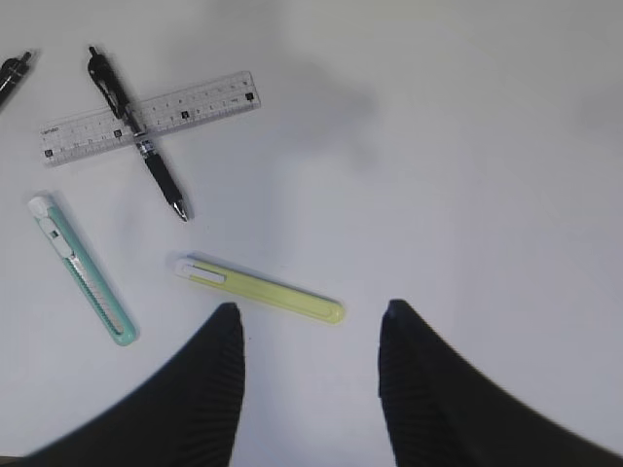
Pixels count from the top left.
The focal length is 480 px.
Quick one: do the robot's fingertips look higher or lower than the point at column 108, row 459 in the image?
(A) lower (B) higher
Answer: B
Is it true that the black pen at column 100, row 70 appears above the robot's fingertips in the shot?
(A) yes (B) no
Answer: A
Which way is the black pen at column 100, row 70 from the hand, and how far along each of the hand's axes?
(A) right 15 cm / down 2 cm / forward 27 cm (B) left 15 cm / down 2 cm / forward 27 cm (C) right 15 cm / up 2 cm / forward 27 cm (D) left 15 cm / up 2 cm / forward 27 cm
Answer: D
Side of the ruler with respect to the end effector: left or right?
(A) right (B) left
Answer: B
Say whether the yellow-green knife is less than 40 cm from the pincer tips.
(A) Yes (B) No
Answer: A
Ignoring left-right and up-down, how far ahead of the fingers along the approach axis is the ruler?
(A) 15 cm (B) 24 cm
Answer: B
